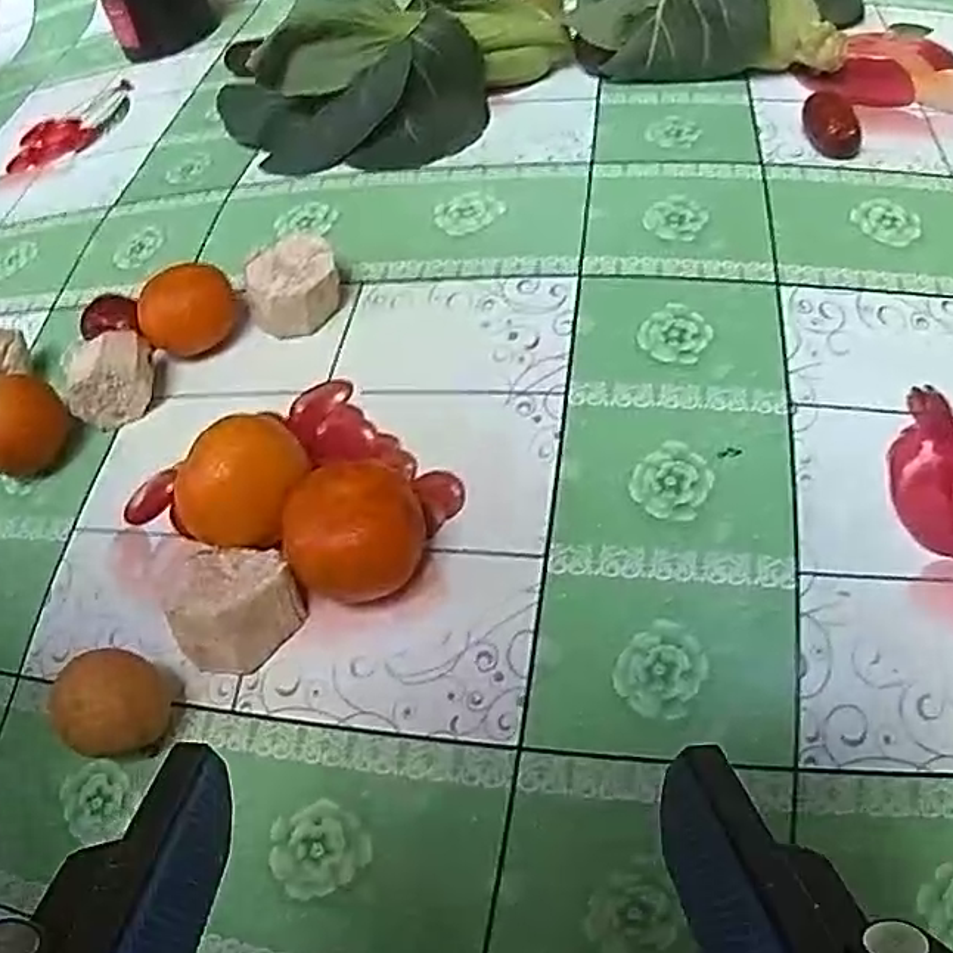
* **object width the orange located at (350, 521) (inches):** 1.3
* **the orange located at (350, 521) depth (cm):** 19.8
